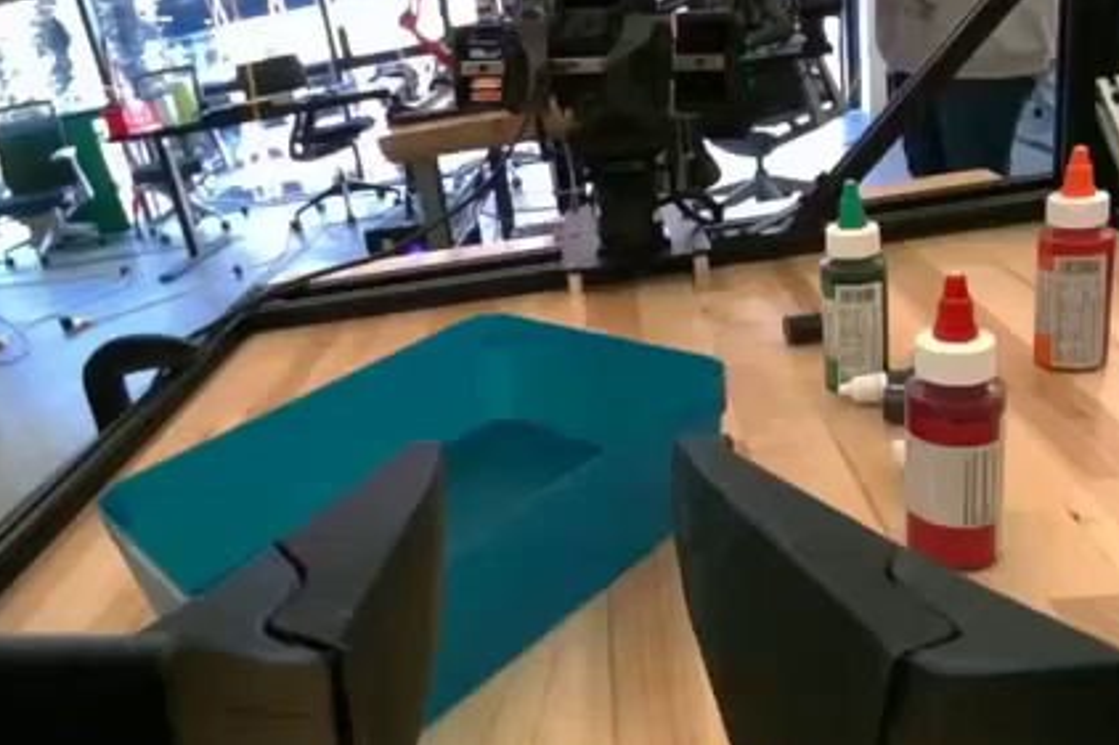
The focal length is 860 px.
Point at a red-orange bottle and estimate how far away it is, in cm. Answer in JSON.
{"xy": [1077, 239], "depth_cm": 44.0}
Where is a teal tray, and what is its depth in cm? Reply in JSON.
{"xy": [560, 406], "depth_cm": 49.0}
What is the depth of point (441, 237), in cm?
210.9
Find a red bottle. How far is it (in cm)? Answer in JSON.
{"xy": [953, 393], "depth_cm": 31.4}
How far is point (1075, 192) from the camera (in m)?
0.44
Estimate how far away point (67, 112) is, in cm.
447.1
